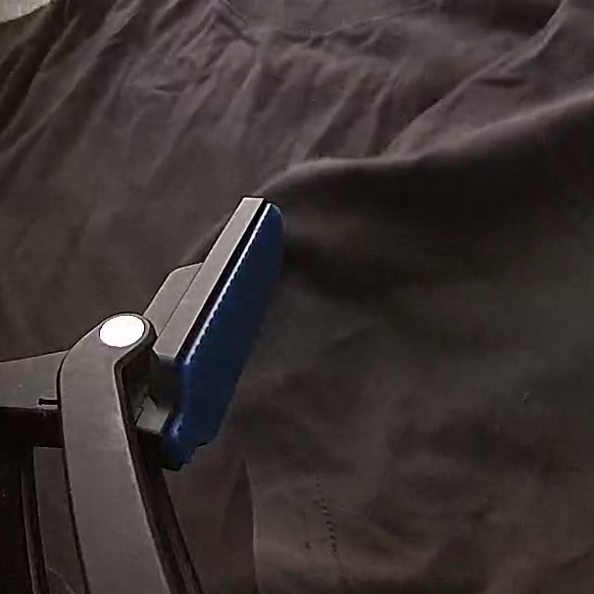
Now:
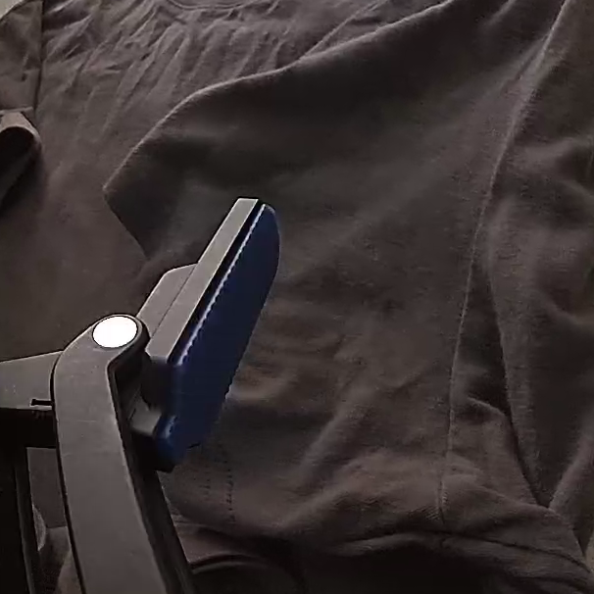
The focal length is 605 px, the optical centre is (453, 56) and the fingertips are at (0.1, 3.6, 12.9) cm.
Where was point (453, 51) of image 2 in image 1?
out of view
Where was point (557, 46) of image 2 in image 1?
out of view
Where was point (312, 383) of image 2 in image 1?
[462, 552]
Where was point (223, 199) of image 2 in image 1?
[334, 312]
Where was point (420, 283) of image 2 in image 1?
[590, 443]
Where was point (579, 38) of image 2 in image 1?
out of view
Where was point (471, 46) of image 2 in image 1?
out of view
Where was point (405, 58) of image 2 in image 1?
[569, 152]
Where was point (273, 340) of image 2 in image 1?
[416, 505]
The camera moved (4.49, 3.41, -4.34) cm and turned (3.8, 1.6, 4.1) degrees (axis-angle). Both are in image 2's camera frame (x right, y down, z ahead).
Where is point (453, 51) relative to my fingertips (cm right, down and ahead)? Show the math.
In image 1: out of view, so can't triangulate
Depth ≈ 20.3 cm
Right of the camera = (x − centre x) × depth / focal length = (453 − 453) × 20.3 / 605 = 0.0 cm
Down from the camera = (y − centre y) × depth / focal length = (51 − 56) × 20.3 / 605 = -0.2 cm
Offset = (right, down, depth) − fingertips = (0.0, -0.2, 20.3) − (0.1, 3.6, 12.9) = (-0.1, -3.8, 7.4) cm
Between the fingers? no
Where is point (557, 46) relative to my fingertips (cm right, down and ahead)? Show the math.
In image 1: out of view, so can't triangulate
Depth ≈ 17.9 cm
Right of the camera = (x − centre x) × depth / focal length = (557 − 453) × 17.9 / 605 = 3.1 cm
Down from the camera = (y − centre y) × depth / focal length = (46 − 56) × 17.9 / 605 = -0.3 cm
Offset = (right, down, depth) − fingertips = (3.1, -0.3, 17.9) − (0.1, 3.6, 12.9) = (3.0, -3.9, 5.0) cm
Between the fingers? no
